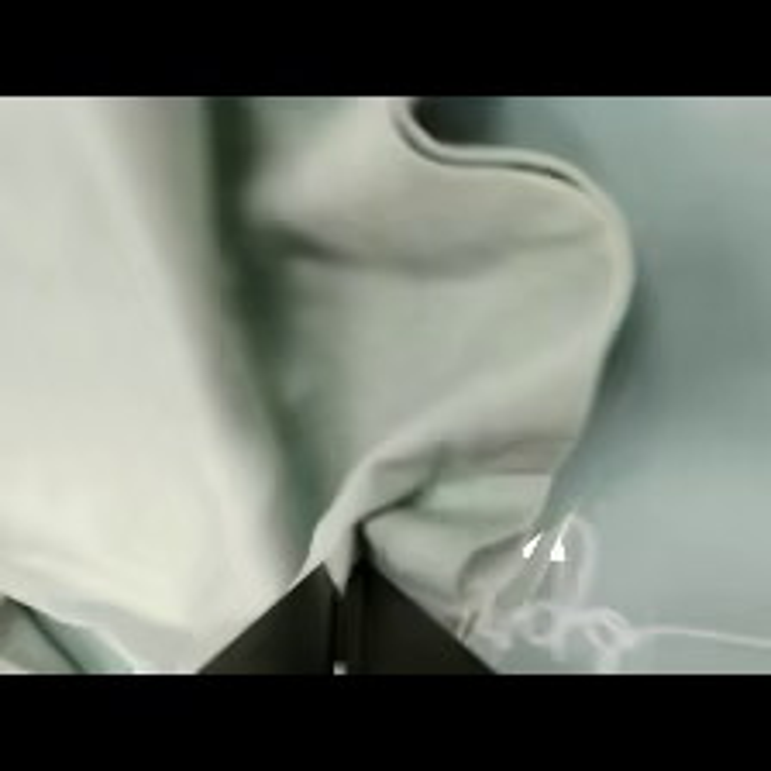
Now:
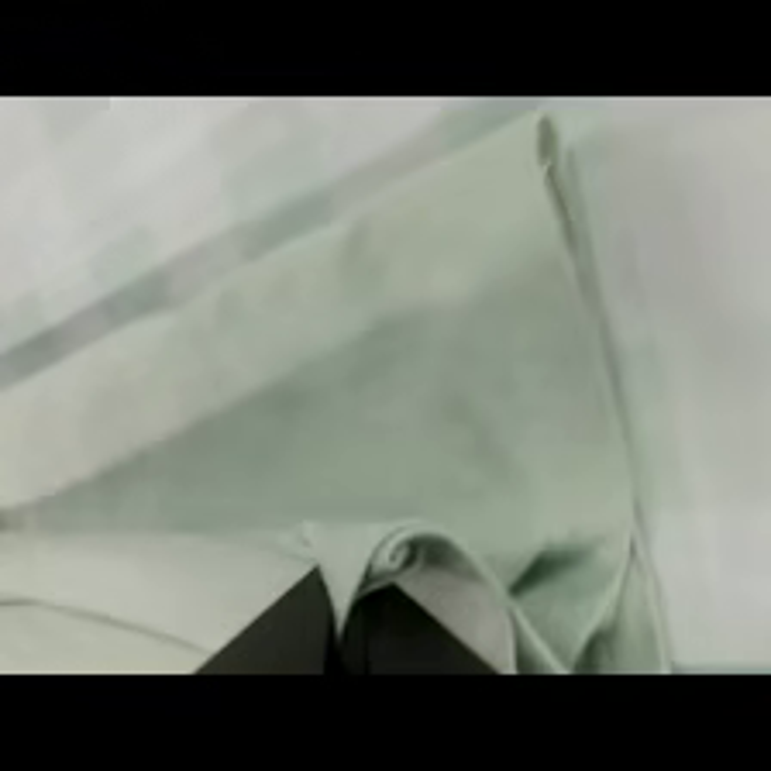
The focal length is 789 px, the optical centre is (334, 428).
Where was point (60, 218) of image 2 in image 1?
out of view
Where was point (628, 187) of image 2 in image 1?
out of view
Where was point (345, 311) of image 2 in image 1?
out of view
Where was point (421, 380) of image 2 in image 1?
out of view
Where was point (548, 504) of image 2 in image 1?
out of view
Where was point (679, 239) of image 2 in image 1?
out of view
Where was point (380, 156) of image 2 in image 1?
out of view
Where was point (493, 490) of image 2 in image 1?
out of view
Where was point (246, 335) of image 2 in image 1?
out of view
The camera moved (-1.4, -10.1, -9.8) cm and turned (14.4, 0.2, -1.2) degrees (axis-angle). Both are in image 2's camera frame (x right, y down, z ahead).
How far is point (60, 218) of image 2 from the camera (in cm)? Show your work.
Same point in image 1: out of view, so can't triangulate
Depth by eye ≈ 32.1 cm
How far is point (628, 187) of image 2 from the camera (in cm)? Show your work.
Same point in image 1: out of view, so can't triangulate
Depth by eye ≈ 18.6 cm
